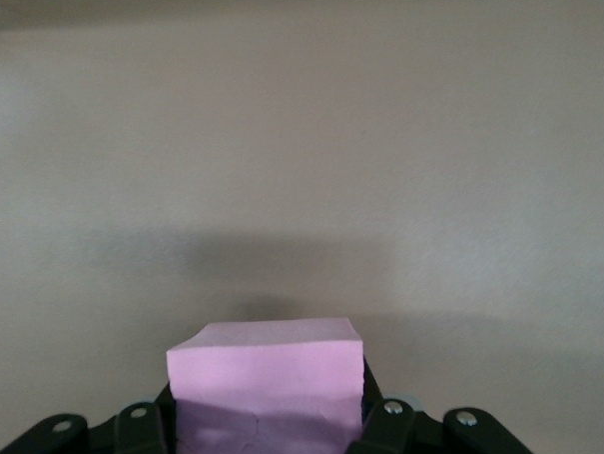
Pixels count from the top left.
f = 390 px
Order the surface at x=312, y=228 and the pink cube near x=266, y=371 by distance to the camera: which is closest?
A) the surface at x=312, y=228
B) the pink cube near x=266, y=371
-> B
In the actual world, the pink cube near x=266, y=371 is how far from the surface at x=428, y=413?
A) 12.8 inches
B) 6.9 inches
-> B
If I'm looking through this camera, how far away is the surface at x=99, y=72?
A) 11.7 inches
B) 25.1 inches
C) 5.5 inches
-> A
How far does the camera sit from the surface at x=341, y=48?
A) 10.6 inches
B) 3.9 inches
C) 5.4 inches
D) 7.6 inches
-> A
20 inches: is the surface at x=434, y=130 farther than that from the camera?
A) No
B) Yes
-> A
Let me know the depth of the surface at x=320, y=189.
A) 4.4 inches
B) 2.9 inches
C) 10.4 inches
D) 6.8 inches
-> C
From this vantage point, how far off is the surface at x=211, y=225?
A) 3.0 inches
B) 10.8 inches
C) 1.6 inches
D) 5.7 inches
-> B
